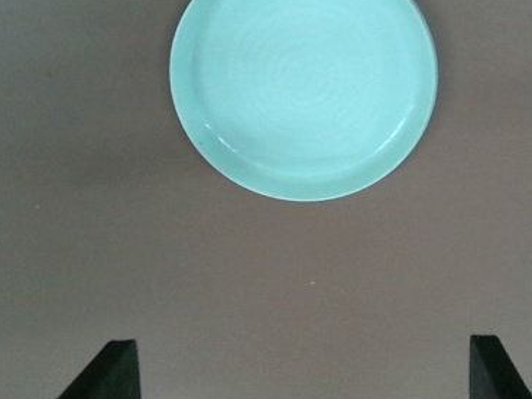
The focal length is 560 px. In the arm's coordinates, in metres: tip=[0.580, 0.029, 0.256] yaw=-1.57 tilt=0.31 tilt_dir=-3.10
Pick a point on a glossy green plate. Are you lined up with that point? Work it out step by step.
Glossy green plate: at (305, 73)
Spot straight below the gripper: (322, 84)
Gap right in the image ≈ -0.012 m
Gap up in the image ≈ 0.008 m
Image right, in the arm's axes = (cos(yaw), sin(yaw)) = (cos(-1.57), sin(-1.57)) = (0.001, -1.000)
Image up, in the arm's axes = (-sin(yaw), cos(yaw)) = (1.000, 0.001)
Move = gap right * image right + gap up * image up = -0.012 * (0.001, -1.000) + 0.008 * (1.000, 0.001) = (0.008, 0.012) m
Goal = tip + move = (0.580, 0.029) + (0.008, 0.012) = (0.588, 0.041) m
Distance to move = sqrt(0.008^2 + 0.012^2) = 0.014 m
Lined up (within 0.02 m)? 0.014 < 0.02, so yes
